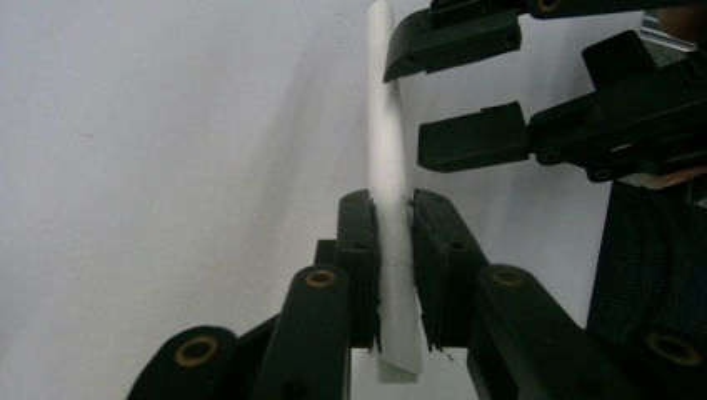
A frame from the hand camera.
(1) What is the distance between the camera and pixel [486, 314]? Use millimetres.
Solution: It's 63 millimetres away.
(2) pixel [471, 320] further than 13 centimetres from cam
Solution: Nope.
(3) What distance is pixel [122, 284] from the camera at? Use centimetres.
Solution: It's 18.4 centimetres away.
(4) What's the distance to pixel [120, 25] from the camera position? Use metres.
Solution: Roughly 0.224 metres from the viewpoint.
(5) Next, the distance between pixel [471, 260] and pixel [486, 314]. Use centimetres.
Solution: Roughly 1.1 centimetres in a straight line.
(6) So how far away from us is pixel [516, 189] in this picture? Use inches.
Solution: It's about 7.9 inches away.
